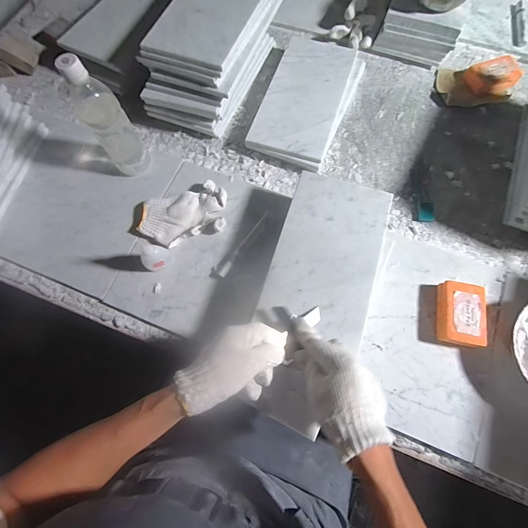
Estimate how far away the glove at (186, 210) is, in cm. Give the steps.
Opposite edges: (135, 230), (227, 200)
Actual span across the view ≈ 17.3 cm
Span in pixels = √((227 - 135)² + (230 - 200)²) = 97 px
Focal length ≈ 290 px
Distance = focal length × actual span / span in pixels = 290 × 17.3 / 97 = 51.7 cm
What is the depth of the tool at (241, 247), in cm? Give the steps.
Opposite edges: (268, 210), (217, 276)
Actual span across the view ≈ 14.5 cm
Span in pixels = √((268 - 217)² + (276 - 210)²) = 83 px
Distance = focal length × actual span / span in pixels = 290 × 14.5 / 83 = 50.7 cm
